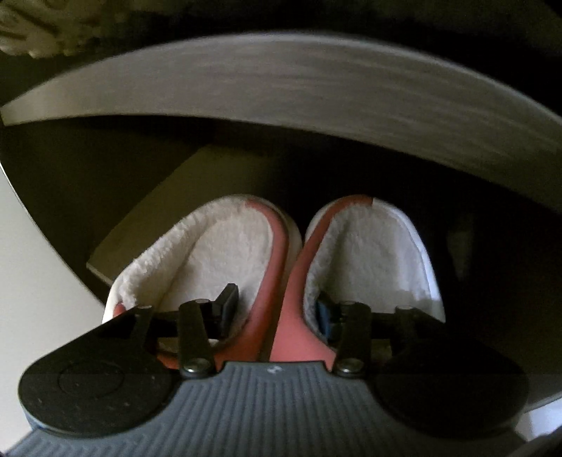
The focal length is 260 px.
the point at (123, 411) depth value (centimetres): 3.8
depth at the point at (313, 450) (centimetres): 3.5
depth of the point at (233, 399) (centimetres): 4.9
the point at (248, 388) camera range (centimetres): 5.2
